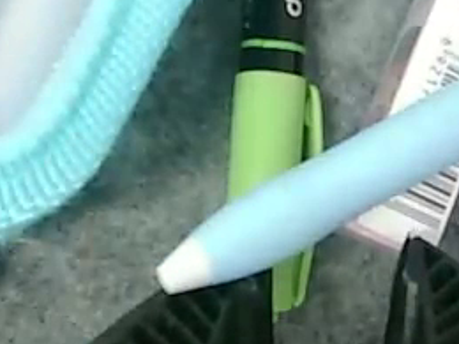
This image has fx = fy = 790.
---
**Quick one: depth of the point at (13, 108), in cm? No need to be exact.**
14 cm

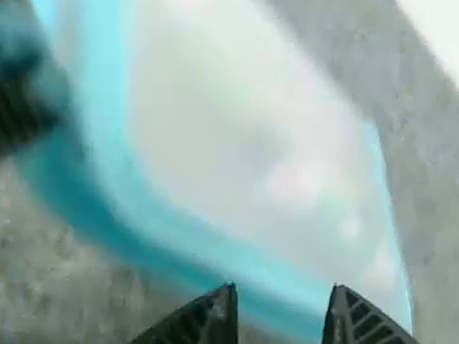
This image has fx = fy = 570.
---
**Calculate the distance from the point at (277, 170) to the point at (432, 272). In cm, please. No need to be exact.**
10 cm

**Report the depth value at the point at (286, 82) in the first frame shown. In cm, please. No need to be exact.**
13 cm

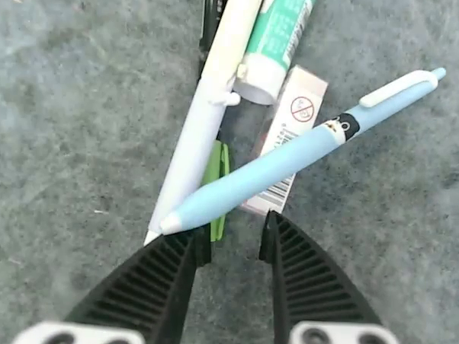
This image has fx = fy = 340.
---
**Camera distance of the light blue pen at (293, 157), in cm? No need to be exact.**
12 cm

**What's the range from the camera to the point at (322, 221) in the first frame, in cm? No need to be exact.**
12 cm

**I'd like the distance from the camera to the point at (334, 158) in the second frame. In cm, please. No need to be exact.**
30 cm

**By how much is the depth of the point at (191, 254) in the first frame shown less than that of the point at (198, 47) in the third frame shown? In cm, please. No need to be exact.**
3 cm

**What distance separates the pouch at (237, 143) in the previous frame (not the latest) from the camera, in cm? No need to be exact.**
28 cm

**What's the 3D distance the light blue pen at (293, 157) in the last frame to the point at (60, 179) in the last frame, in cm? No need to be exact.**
9 cm

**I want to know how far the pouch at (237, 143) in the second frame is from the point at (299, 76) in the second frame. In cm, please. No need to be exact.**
7 cm

